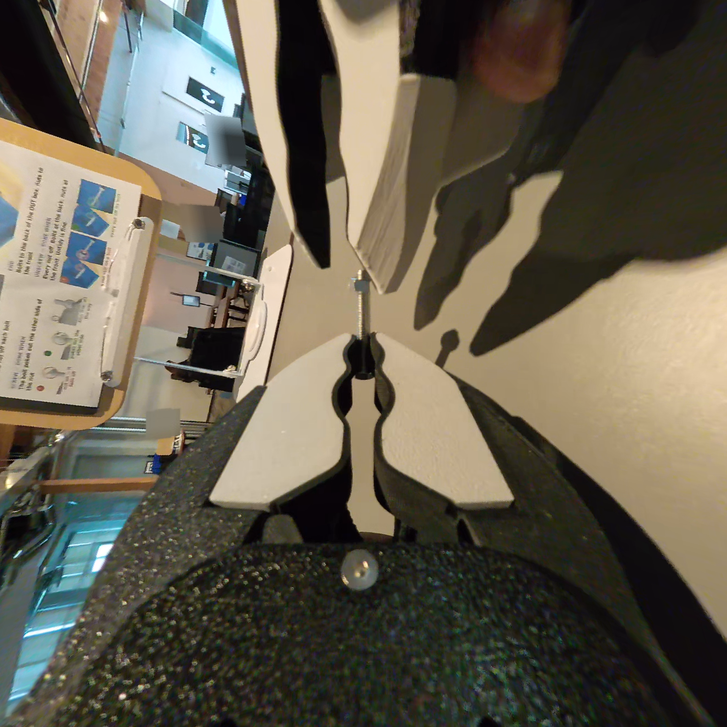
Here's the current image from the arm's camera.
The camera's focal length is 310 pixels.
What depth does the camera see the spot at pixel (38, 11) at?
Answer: Roughly 91.1 in from the viewpoint.
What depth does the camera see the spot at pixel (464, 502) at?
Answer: Roughly 2.5 in from the viewpoint.
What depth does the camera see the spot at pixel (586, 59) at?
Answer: Roughly 4.3 in from the viewpoint.
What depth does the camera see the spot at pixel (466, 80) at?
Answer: Roughly 2.9 in from the viewpoint.
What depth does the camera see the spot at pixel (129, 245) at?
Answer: Roughly 14.6 in from the viewpoint.
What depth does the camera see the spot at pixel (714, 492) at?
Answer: Roughly 2.7 in from the viewpoint.
